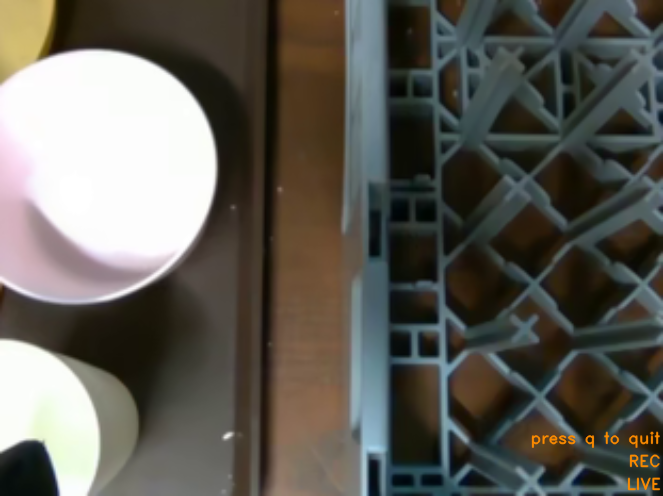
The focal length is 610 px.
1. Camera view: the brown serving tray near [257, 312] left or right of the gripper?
left
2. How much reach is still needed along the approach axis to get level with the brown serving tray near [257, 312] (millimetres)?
196
